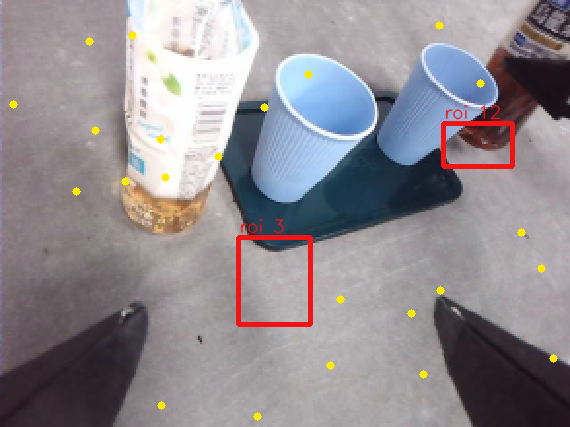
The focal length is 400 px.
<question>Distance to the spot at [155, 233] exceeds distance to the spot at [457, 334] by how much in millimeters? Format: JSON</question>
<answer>{"result_mm": 219}</answer>
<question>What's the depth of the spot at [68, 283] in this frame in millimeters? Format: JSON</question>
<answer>{"result_mm": 287}</answer>
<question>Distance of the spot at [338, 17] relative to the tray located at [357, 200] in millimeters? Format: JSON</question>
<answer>{"result_mm": 315}</answer>
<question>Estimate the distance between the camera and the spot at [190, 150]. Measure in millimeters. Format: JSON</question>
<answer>{"result_mm": 248}</answer>
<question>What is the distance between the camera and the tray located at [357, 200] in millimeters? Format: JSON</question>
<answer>{"result_mm": 422}</answer>
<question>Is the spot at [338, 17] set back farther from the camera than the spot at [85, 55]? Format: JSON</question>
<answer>{"result": true}</answer>
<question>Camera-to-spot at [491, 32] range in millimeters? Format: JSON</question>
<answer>{"result_mm": 747}</answer>
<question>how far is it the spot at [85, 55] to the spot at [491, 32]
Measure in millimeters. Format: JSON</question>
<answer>{"result_mm": 694}</answer>
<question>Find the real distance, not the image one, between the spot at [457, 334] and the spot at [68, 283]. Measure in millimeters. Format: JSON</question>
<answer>{"result_mm": 272}</answer>
